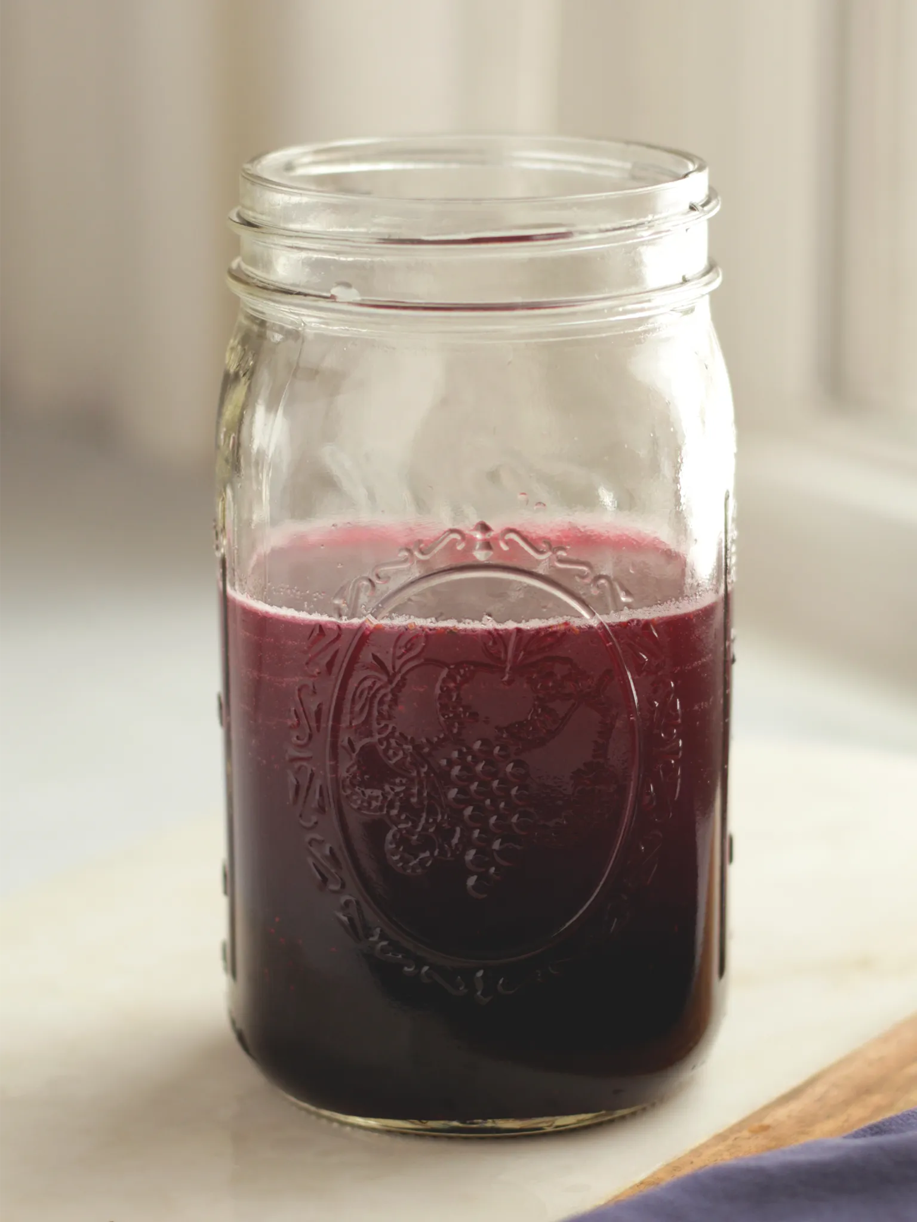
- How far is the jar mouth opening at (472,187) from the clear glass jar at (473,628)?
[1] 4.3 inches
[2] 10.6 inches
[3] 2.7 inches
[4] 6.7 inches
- 1
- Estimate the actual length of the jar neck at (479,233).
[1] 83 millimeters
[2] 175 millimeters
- 1
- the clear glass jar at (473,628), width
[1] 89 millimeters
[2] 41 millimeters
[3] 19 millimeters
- 1
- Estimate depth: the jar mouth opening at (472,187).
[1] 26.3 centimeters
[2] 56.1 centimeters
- 2
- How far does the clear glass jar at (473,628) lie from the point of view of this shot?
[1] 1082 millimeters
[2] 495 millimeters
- 2
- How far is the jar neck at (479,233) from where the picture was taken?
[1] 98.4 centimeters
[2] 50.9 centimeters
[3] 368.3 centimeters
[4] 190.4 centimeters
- 2
